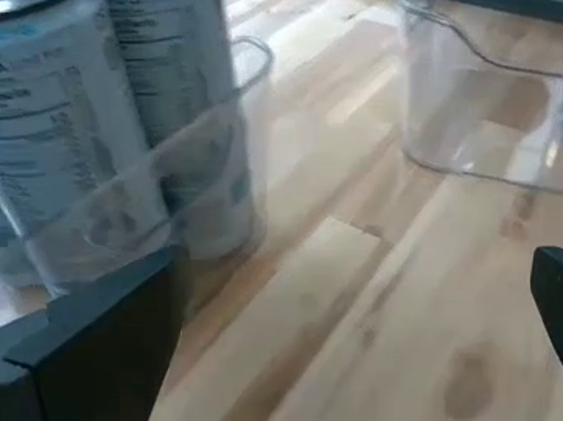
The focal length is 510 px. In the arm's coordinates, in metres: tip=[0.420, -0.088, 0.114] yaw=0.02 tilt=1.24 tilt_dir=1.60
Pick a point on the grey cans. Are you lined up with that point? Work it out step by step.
Grey cans: pixel (56, 72)
Going straight down, the gripper lands: below the image
Gap right in the image: about -0.086 m
Gap up in the image: about 0.058 m
Image right, in the arm's axes = (cos(yaw), sin(yaw)) = (cos(0.02), sin(0.02)) = (1.000, 0.020)
Image up, in the arm's axes = (-sin(yaw), cos(yaw)) = (-0.020, 1.000)
Move = gap right * image right + gap up * image up = -0.086 * (1.000, 0.020) + 0.058 * (-0.020, 1.000) = (-0.087, 0.056) m
Target = tip + move = (0.420, -0.088) + (-0.087, 0.056) = (0.333, -0.032) m
Distance to move = sqrt((-0.087)^2 + 0.056^2) = 0.103 m
Lined up (within 0.02 m)? 0.103 >= 0.02, so no
